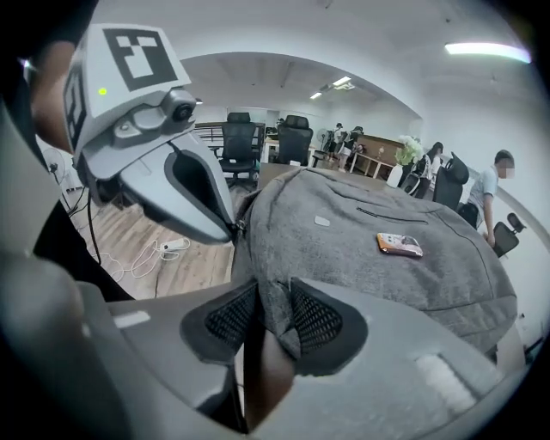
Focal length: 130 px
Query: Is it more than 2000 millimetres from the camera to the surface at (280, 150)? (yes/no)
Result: No.
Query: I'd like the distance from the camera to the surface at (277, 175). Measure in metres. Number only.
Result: 0.430
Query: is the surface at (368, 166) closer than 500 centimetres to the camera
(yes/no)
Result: Yes.
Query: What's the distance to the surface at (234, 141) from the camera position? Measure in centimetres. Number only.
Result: 164.1
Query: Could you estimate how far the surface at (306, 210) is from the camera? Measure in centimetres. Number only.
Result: 17.4
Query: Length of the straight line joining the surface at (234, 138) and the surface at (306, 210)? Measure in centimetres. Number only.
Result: 189.4
